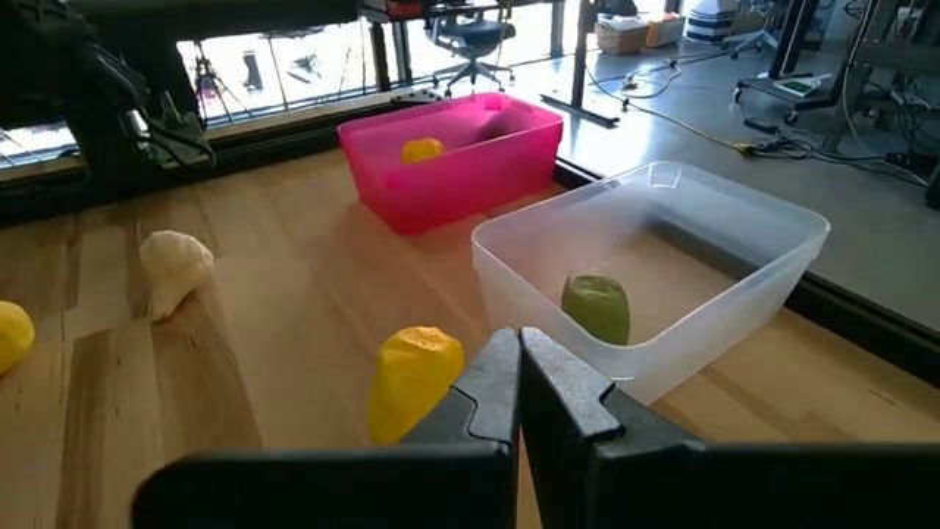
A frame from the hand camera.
Operator: In terms of distance to the camera, which is greater: the pink bin or the yellow lemon @ (419, 368)?
1) the pink bin
2) the yellow lemon
Robot: 1)
Operator: Find the true width of the pink bin.
1) 5 inches
2) 7 inches
Robot: 2)
Operator: depth from camera for the knobbly off-white garlic bulb
1) 13 inches
2) 9 inches
Robot: 1)
